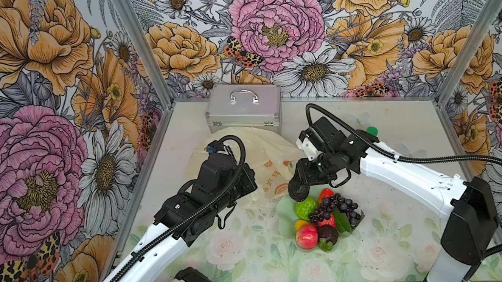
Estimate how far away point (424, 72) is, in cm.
119.0
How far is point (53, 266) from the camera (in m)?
0.68
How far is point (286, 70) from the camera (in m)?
1.17
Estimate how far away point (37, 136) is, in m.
0.64
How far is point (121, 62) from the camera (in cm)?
95.3
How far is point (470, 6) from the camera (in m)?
0.98
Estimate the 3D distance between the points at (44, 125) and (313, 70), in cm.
86.1
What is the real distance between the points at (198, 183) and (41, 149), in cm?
40.0
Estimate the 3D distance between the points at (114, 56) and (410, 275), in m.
1.11
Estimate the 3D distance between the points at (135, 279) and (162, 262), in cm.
4.4
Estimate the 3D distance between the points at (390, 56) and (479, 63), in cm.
31.1
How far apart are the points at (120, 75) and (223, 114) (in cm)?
35.9
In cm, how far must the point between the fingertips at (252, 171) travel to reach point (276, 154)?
14.5
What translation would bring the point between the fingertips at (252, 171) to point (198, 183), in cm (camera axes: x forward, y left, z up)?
-21.4, 7.2, 1.0
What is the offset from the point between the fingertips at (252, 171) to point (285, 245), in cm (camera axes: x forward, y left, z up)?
8.3, -8.6, -23.4
